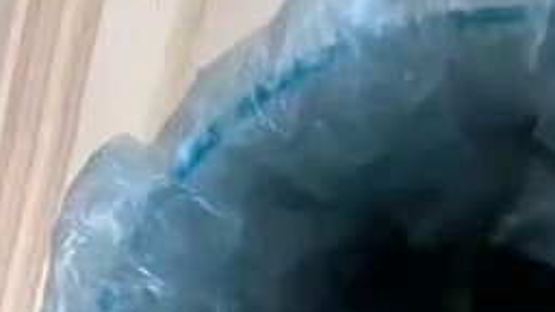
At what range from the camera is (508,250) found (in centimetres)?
8.6

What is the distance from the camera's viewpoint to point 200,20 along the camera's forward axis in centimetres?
15.3

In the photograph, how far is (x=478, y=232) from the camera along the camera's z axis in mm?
93

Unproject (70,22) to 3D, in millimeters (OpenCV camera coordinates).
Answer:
(-44, -29, 161)

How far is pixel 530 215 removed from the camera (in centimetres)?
9.9

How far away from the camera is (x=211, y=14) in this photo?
15.2 cm

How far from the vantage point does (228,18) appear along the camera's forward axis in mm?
151

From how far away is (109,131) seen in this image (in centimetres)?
16.4

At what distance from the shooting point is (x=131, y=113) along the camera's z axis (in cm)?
16.1

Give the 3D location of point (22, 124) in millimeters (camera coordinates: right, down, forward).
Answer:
(-55, -7, 169)

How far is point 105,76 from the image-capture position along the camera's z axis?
0.162 m

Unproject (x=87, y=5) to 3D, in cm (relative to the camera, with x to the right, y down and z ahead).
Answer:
(-4.0, -3.3, 16.0)
